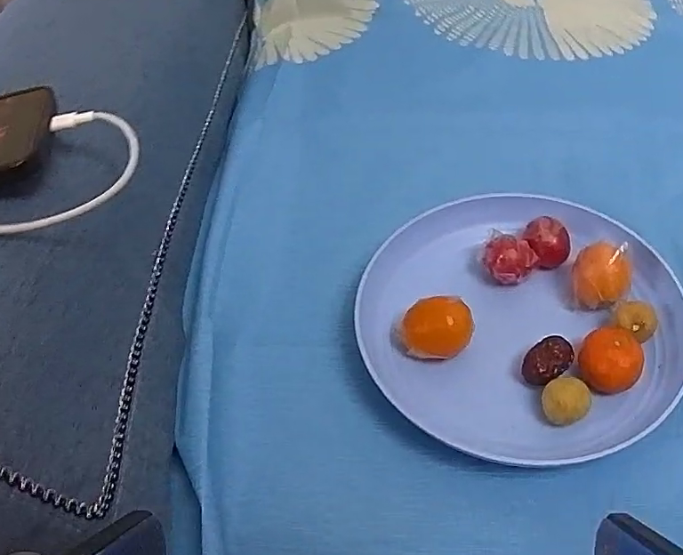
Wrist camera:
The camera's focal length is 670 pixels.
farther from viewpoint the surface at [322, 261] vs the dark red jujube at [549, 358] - the surface at [322, 261]
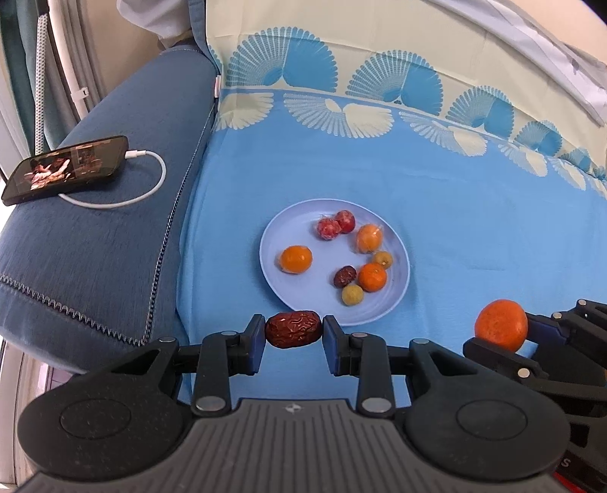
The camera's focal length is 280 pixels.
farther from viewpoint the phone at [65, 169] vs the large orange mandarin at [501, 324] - the phone
